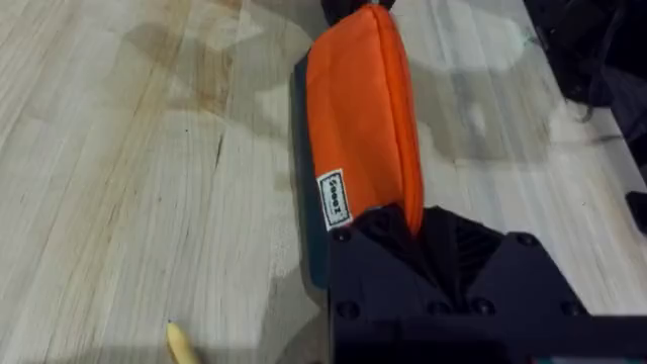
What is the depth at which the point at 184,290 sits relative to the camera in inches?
9.12

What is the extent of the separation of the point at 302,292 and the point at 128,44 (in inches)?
9.84

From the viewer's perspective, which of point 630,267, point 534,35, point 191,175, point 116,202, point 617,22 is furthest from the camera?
point 534,35

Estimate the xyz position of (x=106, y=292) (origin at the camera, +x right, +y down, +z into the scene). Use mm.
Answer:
(-128, 64, 220)

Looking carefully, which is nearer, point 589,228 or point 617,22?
point 589,228

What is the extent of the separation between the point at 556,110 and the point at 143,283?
452mm

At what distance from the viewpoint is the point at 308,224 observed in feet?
0.89

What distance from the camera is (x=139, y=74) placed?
0.30 meters

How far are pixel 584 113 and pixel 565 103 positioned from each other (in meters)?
0.03

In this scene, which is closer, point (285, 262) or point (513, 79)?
point (285, 262)

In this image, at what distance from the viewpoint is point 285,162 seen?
296 millimetres

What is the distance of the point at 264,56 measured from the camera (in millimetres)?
345

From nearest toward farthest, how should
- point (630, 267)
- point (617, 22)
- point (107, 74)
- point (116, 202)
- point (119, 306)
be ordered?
1. point (119, 306)
2. point (116, 202)
3. point (107, 74)
4. point (630, 267)
5. point (617, 22)

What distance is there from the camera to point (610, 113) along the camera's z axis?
44.7cm

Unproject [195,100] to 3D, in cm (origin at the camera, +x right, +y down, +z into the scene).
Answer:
(-10.2, -7.0, 30.1)

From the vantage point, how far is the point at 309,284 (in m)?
0.25

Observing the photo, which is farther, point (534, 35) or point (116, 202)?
point (534, 35)

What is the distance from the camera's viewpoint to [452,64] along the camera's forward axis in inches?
16.29

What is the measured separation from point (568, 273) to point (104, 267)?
35.9 centimetres

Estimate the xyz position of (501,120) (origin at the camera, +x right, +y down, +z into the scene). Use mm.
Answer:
(192, -69, 389)

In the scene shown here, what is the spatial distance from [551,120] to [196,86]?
376mm

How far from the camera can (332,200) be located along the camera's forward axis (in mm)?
234

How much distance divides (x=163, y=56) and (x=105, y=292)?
0.650ft
